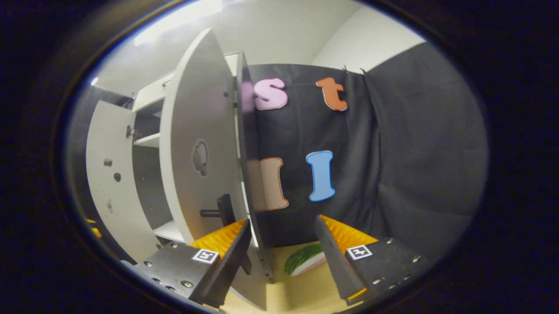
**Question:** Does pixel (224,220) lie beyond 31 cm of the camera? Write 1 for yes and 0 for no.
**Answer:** 0

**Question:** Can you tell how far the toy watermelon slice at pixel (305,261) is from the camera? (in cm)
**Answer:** Approximately 50.3 cm

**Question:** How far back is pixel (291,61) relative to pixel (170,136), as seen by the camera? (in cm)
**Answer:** Approximately 183.8 cm

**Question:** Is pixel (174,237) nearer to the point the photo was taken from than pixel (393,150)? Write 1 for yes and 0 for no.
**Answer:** 1

